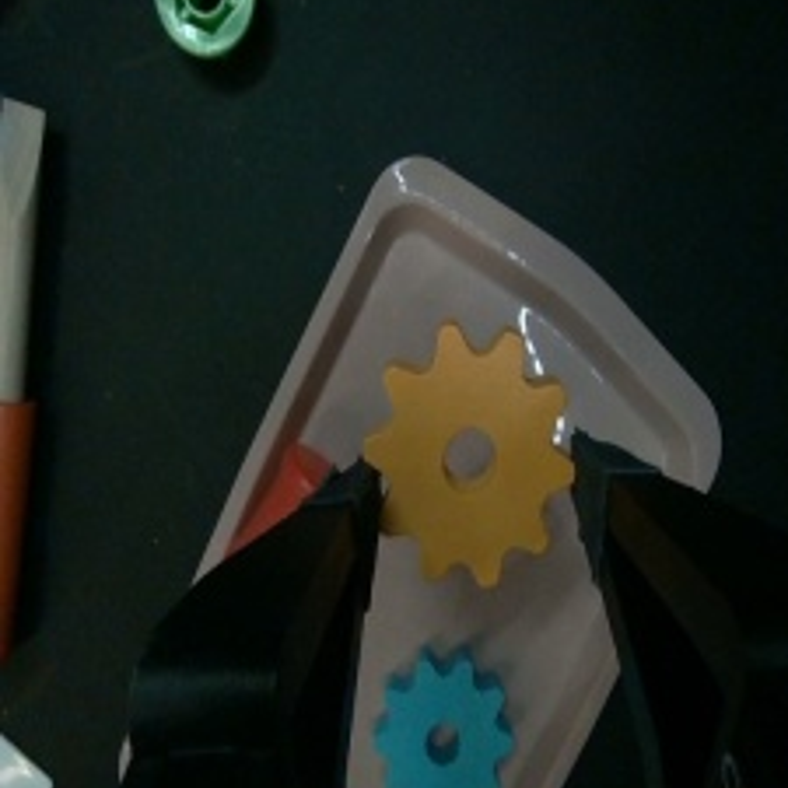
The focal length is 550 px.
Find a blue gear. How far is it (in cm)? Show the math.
Pixel: (443, 744)
Edges: (376, 737), (509, 737)
Apparent size = 509 − 376 = 133 px
Real size ≈ 4.9 cm
Depth = focal length × real size / apparent size = 550 × 4.9 / 133 = 20.3 cm
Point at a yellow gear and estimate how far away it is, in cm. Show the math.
Pixel: (471, 520)
Edges: (374, 435), (574, 473)
Apparent size = √((574 − 374)² + (473 − 435)²) = 204 px
Real size ≈ 4.8 cm
Depth = focal length × real size / apparent size = 550 × 4.8 / 204 = 12.9 cm
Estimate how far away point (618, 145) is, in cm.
19.6
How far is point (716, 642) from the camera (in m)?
0.081
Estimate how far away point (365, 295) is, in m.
0.196
